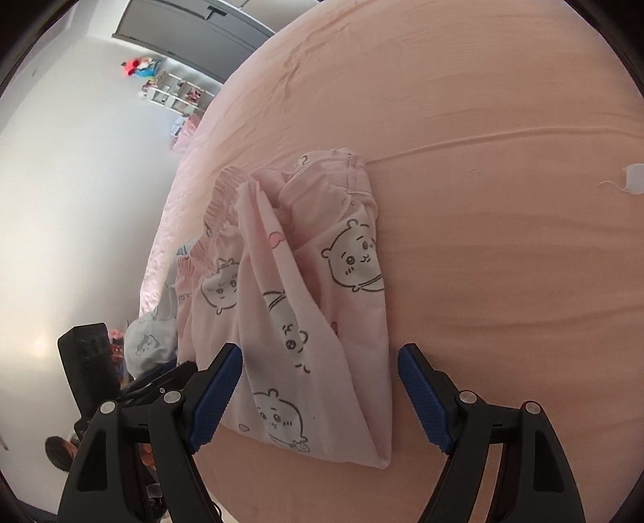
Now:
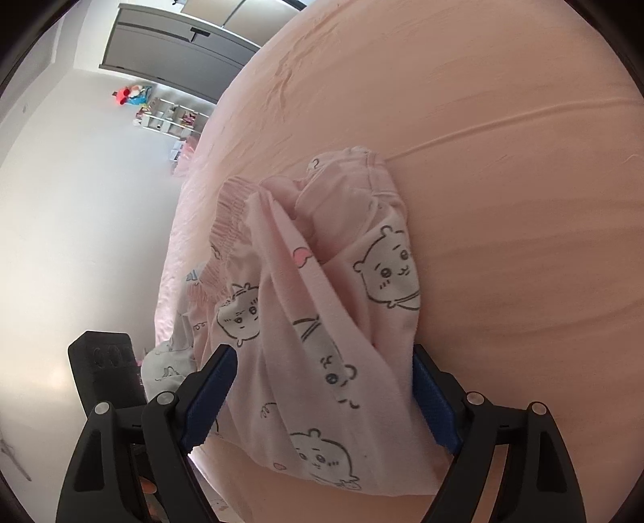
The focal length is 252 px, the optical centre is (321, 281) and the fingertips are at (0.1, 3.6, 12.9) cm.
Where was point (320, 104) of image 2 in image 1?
[324, 101]
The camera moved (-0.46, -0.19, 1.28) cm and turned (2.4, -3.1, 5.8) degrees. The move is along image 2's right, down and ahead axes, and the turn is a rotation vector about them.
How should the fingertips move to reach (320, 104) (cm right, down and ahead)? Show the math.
Same point in image 1: (324, 101)
Lens distortion: too large to triangulate
Depth by eye ≈ 18.2 cm
Right of the camera ≈ 0.0 cm
Down from the camera ≈ -15.7 cm
Offset = (right, down, depth) − fingertips = (0.0, -15.7, 18.2) − (0.1, 3.6, 12.9) = (-0.1, -19.3, 5.3) cm
Is that point where the fingertips would close? no
